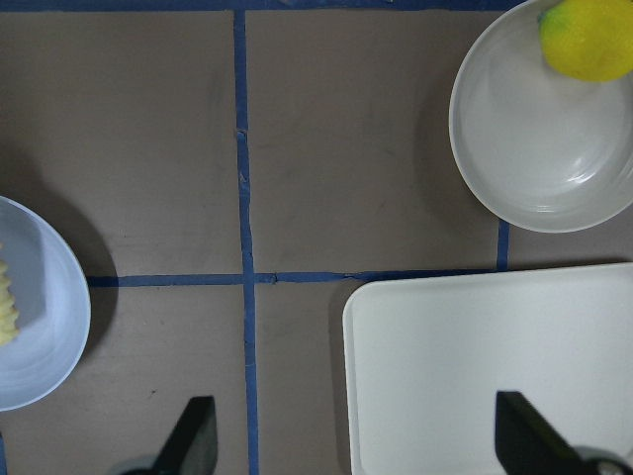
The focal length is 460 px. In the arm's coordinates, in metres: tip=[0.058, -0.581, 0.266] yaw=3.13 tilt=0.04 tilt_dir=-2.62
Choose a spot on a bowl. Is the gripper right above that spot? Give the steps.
Bowl: pixel (49, 287)
Spot straight below the gripper: (322, 273)
Offset right in the picture: about -0.248 m
Offset up in the picture: about -0.005 m
Picture right, in the arm's axes = (cos(yaw), sin(yaw)) = (cos(3.13), sin(3.13)) = (-1.000, 0.012)
Picture up, in the arm's axes = (-sin(yaw), cos(yaw)) = (-0.012, -1.000)
Move = offset right * picture right + offset up * picture up = -0.248 * (-1.000, 0.012) + (-0.005) * (-0.012, -1.000) = (0.248, 0.002) m
New position = tip + move = (0.058, -0.581) + (0.248, 0.002) = (0.306, -0.579) m
Distance to move = sqrt(0.248^2 + 0.002^2) = 0.248 m
Lined up (within 0.02 m)? 0.248 >= 0.02, so no
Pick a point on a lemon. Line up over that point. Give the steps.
Lemon: pixel (586, 35)
Spot straight below the gripper: (322, 273)
Offset right in the picture: about 0.204 m
Offset up in the picture: about 0.189 m
Picture right, in the arm's axes = (cos(yaw), sin(yaw)) = (cos(3.13), sin(3.13)) = (-1.000, 0.012)
Picture up, in the arm's axes = (-sin(yaw), cos(yaw)) = (-0.012, -1.000)
Move = offset right * picture right + offset up * picture up = 0.204 * (-1.000, 0.012) + 0.189 * (-0.012, -1.000) = (-0.206, -0.187) m
New position = tip + move = (0.058, -0.581) + (-0.206, -0.187) = (-0.148, -0.768) m
Distance to move = sqrt((-0.206)^2 + (-0.187)^2) = 0.278 m
Lined up before the move (within 0.02 m)? 0.278 >= 0.02, so no
